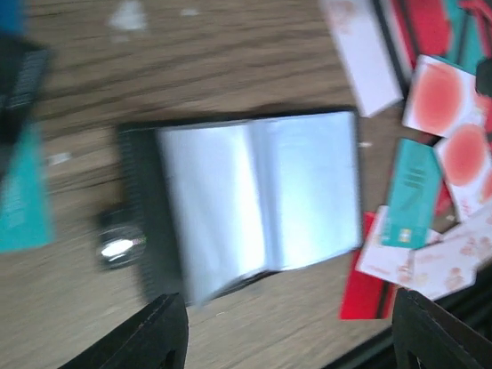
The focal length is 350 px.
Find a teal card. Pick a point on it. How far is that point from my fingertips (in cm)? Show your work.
Where the fingertips would meet: pixel (290, 312), depth ≈ 9.5 cm
Teal card: pixel (415, 181), depth ≈ 28.2 cm
Forward = object depth - fingertip depth = 28.2 - 9.5 = 18.7 cm
Right of the fingertips ≈ 10.3 cm
Down from the fingertips ≈ -3.8 cm
Total distance = √(forward² + right² + down²) = √(18.7² + 10.3² + (-3.8)²) = 21.7 cm
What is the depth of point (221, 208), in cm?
19.8
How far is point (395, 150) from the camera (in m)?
0.270
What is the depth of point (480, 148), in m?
0.309
